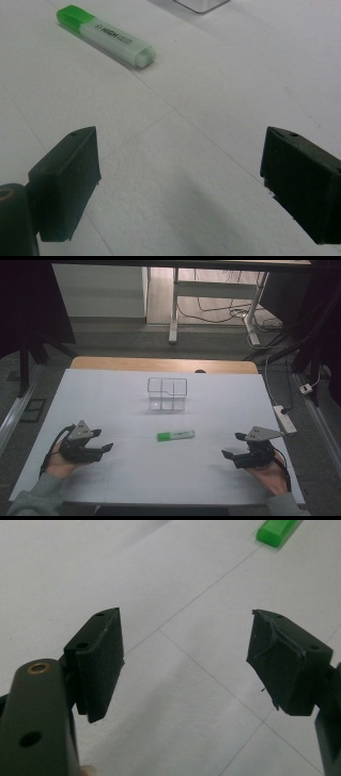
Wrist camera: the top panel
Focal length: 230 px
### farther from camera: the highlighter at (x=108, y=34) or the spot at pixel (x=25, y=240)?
The highlighter at (x=108, y=34)

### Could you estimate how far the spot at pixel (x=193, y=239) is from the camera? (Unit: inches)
5.1 in

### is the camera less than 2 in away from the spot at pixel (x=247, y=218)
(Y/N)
N

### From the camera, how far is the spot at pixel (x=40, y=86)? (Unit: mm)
188 mm

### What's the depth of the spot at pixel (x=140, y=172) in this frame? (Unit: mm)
150 mm

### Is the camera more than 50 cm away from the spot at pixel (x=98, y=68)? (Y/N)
N

